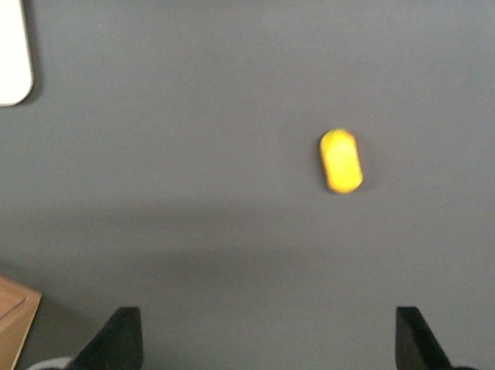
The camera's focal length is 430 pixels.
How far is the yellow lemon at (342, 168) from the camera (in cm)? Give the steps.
True span ≈ 8.3 cm
Edge pixels: (334, 129), (348, 193)
Span in pixels = √((348 − 334)² + (193 − 129)²) = 66 px
Depth = focal length × true span / span in pixels = 430 × 8.3 / 66 = 54.1 cm
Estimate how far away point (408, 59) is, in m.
0.55
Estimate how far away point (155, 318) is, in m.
0.63
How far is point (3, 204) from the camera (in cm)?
59.2
